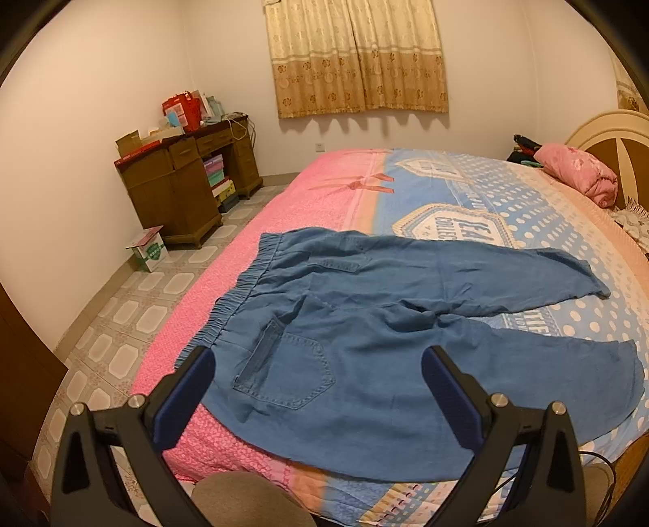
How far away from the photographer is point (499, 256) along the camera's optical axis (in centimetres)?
46.2

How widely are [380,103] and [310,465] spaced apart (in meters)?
2.24

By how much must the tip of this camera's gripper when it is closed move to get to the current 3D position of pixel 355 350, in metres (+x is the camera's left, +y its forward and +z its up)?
(-0.050, 0.190, -0.065)

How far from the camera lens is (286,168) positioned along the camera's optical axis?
233.1 cm

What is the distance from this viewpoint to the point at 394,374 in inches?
11.44

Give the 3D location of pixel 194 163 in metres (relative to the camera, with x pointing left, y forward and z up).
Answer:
(0.856, 1.439, 0.779)

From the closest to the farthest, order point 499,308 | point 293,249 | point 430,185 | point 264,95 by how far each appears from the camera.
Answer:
point 499,308
point 293,249
point 430,185
point 264,95

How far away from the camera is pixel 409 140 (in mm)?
1887

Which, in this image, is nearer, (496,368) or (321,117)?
(496,368)

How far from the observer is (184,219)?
4.868 feet

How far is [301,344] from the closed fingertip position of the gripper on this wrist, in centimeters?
21.2

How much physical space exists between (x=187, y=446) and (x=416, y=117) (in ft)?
7.97

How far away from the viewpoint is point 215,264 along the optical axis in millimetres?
542

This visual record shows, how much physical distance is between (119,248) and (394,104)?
2454 mm

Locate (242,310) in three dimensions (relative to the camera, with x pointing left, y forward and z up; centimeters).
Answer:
(11.5, 36.5, -5.2)

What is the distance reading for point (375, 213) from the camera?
62.3 centimetres

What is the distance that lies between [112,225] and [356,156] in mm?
1706

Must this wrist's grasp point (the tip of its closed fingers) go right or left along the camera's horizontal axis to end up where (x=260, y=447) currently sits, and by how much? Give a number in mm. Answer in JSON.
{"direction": "left", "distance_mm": 67}

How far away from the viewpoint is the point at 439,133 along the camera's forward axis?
1752 mm

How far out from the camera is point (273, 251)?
1.543 ft

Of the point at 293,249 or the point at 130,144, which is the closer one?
the point at 293,249

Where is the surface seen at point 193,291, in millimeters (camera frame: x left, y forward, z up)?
(265, 480, -32)

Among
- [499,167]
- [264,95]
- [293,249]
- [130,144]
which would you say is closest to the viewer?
[293,249]

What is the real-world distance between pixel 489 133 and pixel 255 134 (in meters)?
2.24

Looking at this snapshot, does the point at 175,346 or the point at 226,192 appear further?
the point at 226,192

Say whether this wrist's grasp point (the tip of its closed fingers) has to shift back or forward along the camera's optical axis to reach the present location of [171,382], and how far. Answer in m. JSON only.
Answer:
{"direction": "back", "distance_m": 0.054}

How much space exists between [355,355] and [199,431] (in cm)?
23.8
